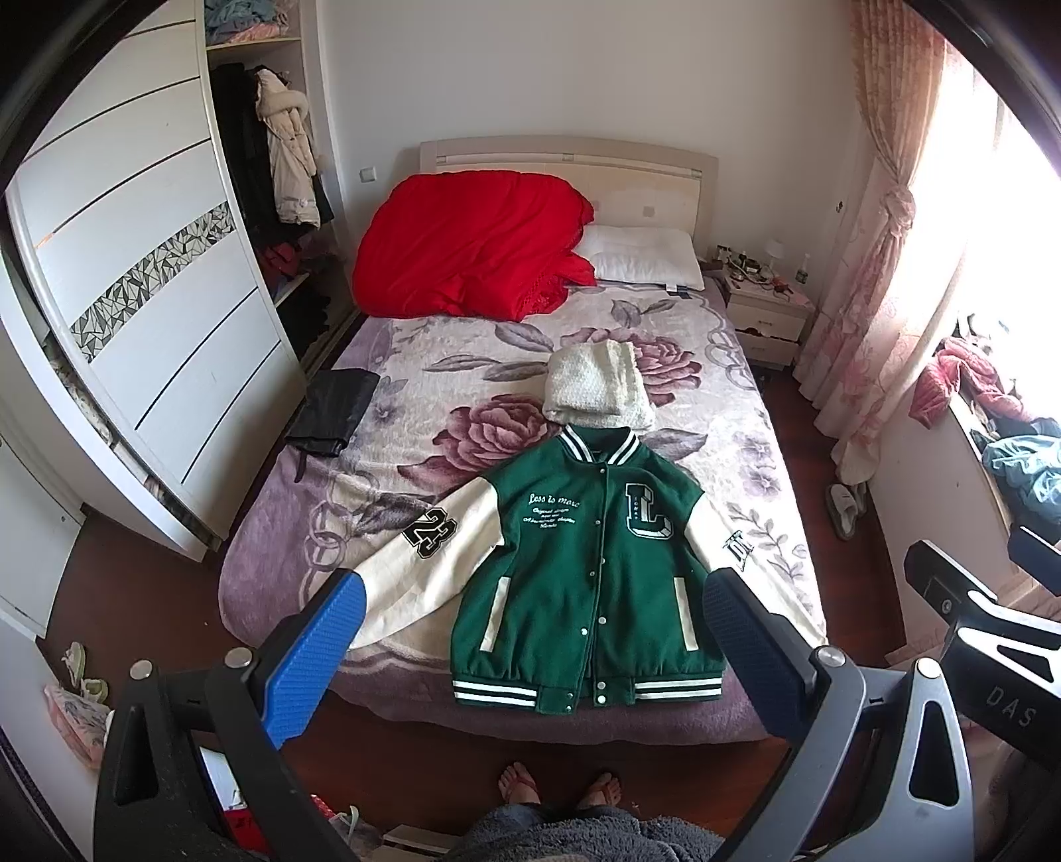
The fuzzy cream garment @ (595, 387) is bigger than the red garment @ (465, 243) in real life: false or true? false
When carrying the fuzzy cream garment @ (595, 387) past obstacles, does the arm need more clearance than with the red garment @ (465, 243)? no
